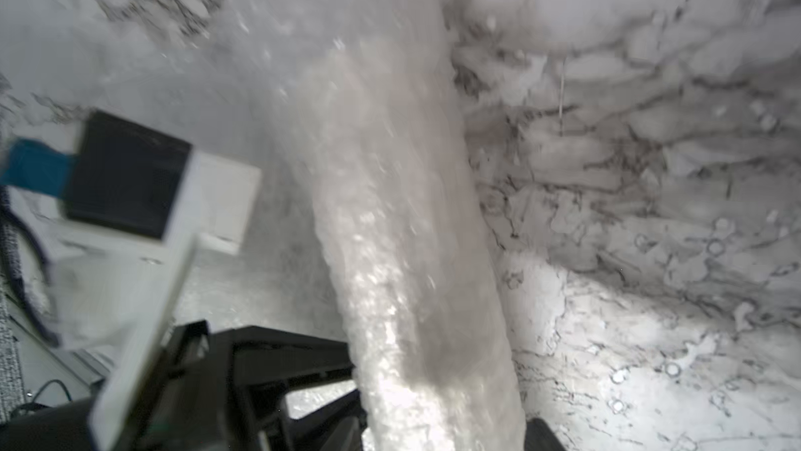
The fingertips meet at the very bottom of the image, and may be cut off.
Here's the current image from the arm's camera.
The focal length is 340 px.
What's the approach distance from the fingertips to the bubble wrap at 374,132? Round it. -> 2 inches
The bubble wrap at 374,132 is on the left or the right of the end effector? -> left
